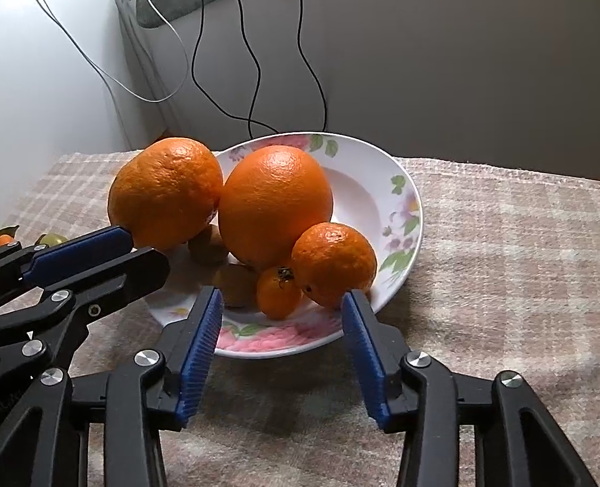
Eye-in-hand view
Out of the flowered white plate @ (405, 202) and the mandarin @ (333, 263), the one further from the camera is the flowered white plate.
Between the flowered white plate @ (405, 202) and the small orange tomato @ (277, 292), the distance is 3.5 inches.
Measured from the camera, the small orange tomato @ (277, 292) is 6.3 inches away.
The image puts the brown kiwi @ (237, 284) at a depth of 6.9 inches.
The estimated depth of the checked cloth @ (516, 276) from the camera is 6.6 inches.
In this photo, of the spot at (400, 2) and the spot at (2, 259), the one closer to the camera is the spot at (2, 259).
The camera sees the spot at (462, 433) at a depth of 4.8 inches.
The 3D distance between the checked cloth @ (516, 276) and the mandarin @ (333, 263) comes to 4.9 inches.
